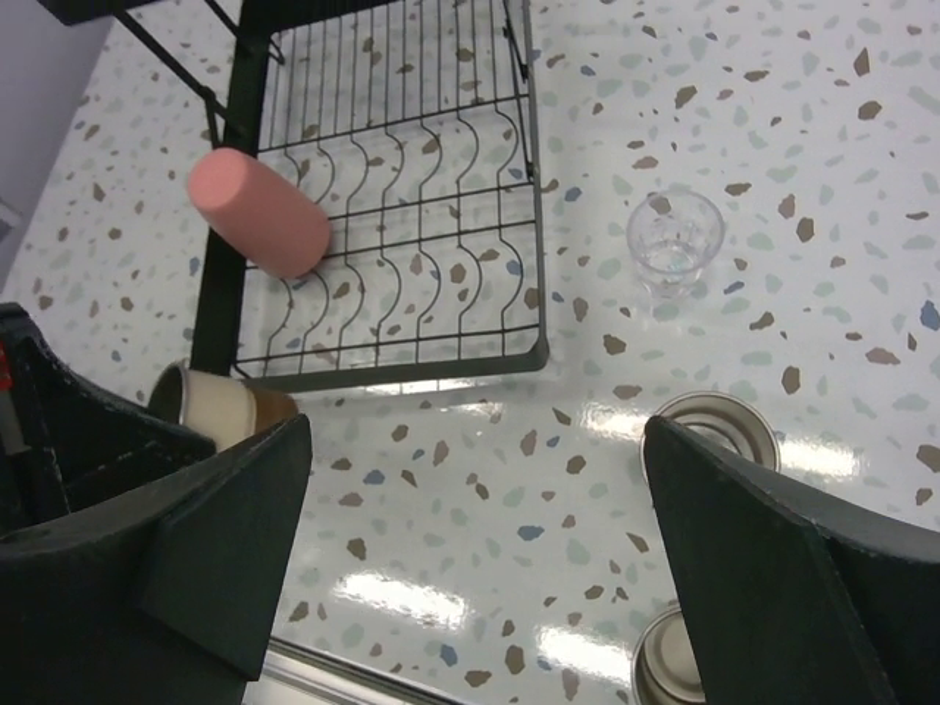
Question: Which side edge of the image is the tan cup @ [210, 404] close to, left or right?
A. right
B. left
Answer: B

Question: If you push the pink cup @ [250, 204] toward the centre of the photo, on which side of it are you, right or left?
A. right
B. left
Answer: B

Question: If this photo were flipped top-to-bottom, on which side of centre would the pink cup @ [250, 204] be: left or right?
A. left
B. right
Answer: A

